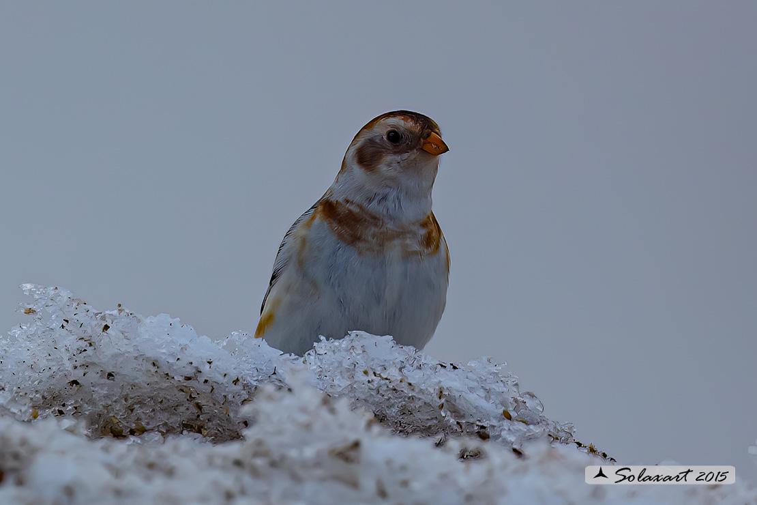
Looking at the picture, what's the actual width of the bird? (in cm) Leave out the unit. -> 6.3
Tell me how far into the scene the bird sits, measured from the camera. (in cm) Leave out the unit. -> 40.5
